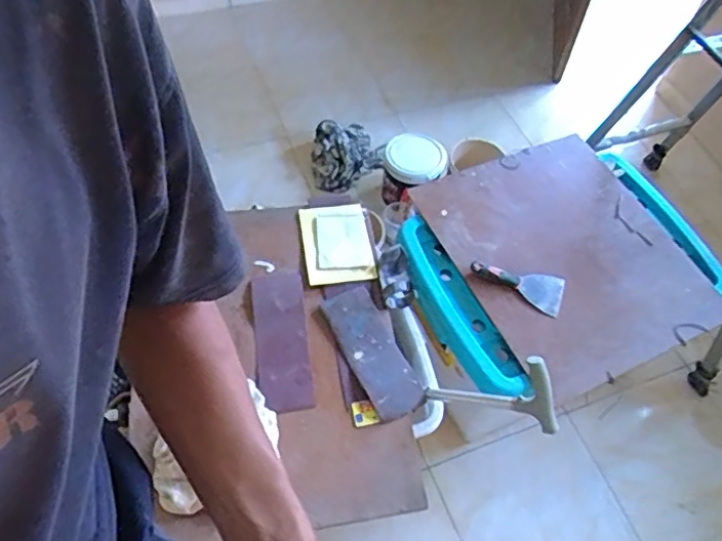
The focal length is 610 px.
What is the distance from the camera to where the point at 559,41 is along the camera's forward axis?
100.94 inches

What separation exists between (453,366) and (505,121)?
1.170 meters

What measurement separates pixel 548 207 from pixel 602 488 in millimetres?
699

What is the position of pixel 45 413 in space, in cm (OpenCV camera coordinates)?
(-12.1, 5.5, 24.5)

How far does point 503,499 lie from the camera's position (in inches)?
57.06

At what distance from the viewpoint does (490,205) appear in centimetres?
140.0

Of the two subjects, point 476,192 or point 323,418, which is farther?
point 476,192

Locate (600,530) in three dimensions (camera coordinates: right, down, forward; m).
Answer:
(0.568, 0.617, 1.426)

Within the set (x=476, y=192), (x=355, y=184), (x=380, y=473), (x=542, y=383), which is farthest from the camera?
(x=355, y=184)

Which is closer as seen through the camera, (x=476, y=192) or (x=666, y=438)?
(x=476, y=192)

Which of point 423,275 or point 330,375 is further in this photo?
point 423,275

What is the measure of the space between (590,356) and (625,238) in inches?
12.69

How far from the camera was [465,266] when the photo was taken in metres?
1.311

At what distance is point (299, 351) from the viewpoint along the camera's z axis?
3.990ft

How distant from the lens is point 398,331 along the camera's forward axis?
122.9 centimetres

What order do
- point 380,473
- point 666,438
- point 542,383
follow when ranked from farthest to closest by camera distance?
point 666,438, point 380,473, point 542,383

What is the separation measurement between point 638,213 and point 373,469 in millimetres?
830

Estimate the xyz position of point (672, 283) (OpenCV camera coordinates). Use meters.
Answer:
(0.666, 0.027, 1.277)

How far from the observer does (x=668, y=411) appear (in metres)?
1.626

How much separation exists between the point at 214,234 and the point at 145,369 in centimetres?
12.4

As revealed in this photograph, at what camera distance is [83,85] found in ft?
0.732

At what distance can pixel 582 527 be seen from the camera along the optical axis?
142.5 centimetres

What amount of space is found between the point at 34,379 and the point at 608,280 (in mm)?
1268
